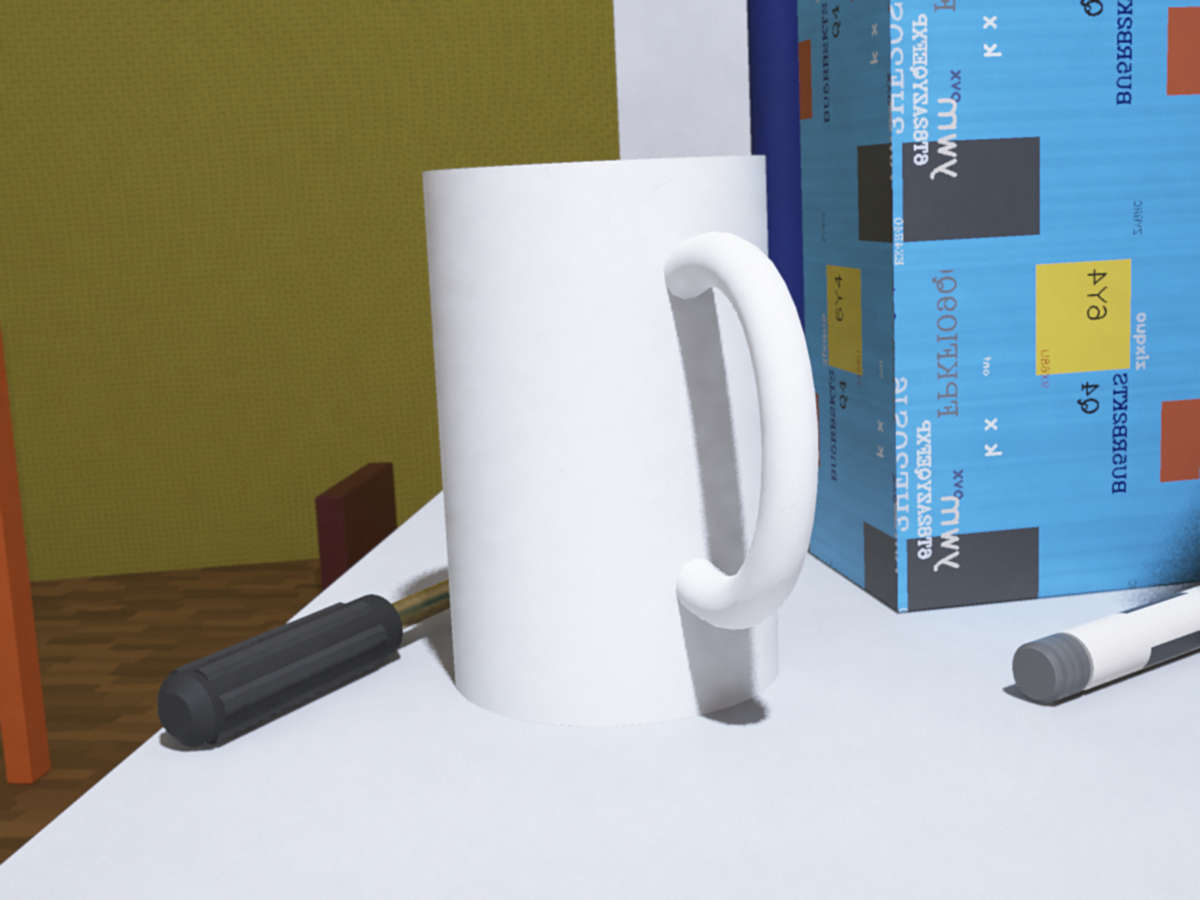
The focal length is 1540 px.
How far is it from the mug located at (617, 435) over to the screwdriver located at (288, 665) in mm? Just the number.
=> 84
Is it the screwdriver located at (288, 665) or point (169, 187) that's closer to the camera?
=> screwdriver located at (288, 665)
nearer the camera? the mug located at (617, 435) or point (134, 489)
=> mug located at (617, 435)
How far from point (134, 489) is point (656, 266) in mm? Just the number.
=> 2972
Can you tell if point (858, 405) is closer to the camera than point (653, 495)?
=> No.
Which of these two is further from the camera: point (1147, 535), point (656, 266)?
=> point (1147, 535)
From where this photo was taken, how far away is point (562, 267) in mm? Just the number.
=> 284
